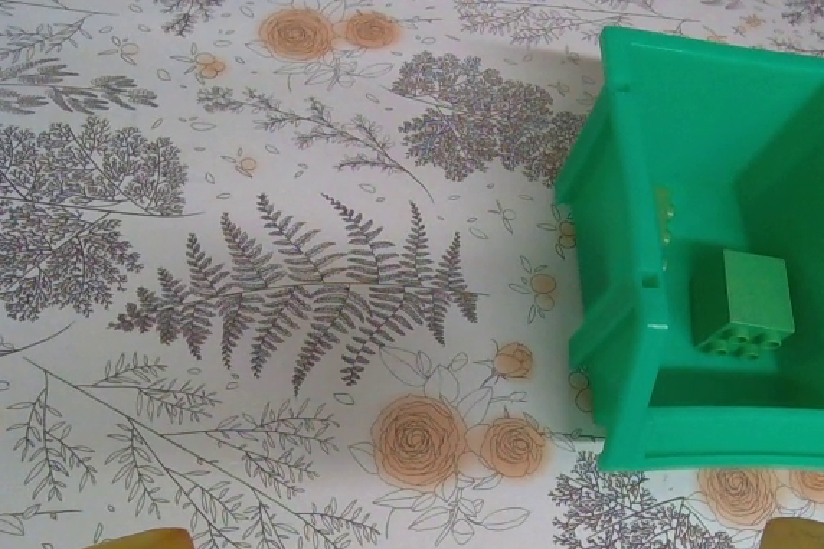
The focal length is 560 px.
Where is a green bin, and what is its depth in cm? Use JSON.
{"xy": [634, 288], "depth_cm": 19.5}
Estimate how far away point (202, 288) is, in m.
0.248
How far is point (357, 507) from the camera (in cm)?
22.5
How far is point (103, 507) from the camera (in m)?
0.210
